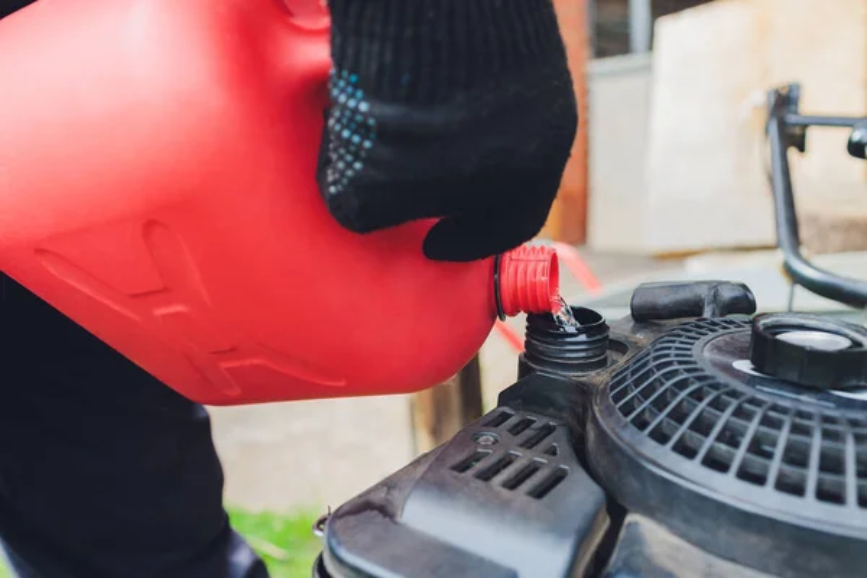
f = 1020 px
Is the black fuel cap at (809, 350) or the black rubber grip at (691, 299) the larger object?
black rubber grip
